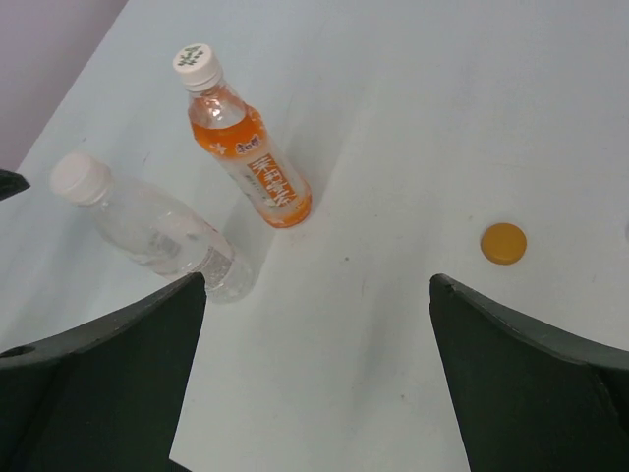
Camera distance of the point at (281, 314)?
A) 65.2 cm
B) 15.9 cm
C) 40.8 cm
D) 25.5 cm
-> C
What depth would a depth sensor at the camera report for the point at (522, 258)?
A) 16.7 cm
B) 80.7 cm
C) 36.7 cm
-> C
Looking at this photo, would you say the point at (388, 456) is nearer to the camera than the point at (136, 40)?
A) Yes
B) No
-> A
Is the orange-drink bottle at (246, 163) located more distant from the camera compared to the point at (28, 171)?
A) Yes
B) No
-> B
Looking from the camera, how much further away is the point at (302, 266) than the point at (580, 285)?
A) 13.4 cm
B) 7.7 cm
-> B
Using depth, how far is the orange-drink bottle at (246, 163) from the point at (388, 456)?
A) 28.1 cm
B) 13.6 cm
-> A
